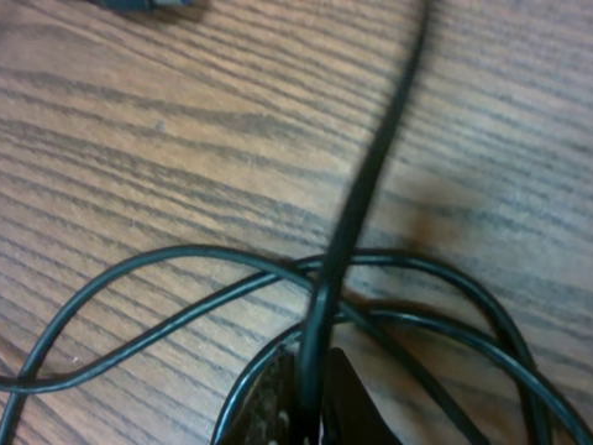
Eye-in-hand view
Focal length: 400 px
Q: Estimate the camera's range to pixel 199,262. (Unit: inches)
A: approximately 5.3 inches
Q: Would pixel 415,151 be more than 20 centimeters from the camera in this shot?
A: nope
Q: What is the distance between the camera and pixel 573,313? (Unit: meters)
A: approximately 0.101 meters
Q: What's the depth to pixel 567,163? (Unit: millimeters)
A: approximately 104 millimeters
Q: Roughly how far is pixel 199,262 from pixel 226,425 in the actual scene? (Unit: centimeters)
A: approximately 5.2 centimeters
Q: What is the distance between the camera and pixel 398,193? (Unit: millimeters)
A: approximately 117 millimeters
